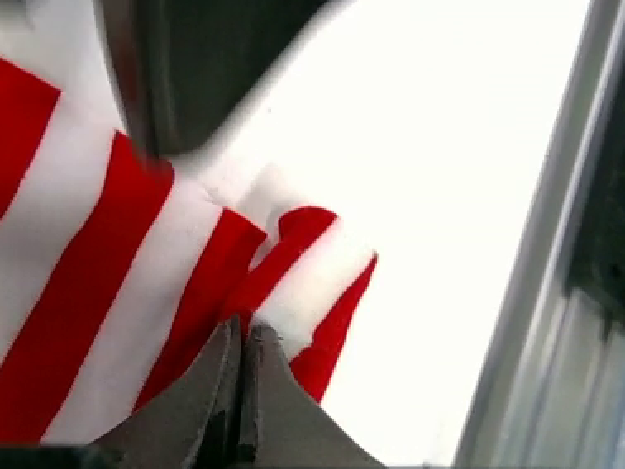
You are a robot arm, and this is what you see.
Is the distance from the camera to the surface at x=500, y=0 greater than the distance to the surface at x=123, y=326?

Yes.

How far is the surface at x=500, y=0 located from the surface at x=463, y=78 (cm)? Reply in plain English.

As the crow flies, the surface at x=500, y=0 to the surface at x=463, y=78 is 4.0 cm.

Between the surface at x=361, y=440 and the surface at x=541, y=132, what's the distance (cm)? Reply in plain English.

The surface at x=361, y=440 and the surface at x=541, y=132 sit about 14.2 cm from each other.

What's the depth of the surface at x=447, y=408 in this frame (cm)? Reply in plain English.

The image puts the surface at x=447, y=408 at a depth of 21.3 cm.

